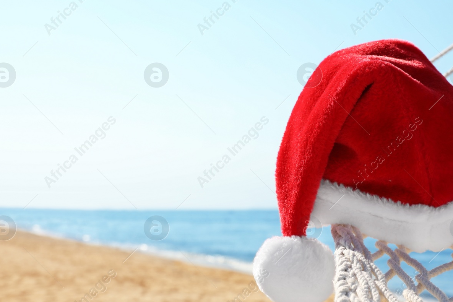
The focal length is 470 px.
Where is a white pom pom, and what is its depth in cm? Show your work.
Position in the image: (295, 271)
Edges: (254, 260), (332, 281)
Size in the image = sqrt((332 - 254)^2 + (281 - 260)^2) = 81 px
Actual size ≈ 9.4 cm
Depth = focal length * actual size / size in the image = 470 * 9.4 / 81 = 54.5 cm
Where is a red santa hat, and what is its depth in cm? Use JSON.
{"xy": [378, 166], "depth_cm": 56.1}
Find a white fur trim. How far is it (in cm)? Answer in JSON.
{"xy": [421, 217], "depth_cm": 55.6}
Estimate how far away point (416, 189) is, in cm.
56.1
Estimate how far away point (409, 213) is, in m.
0.56
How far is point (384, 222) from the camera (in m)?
0.57
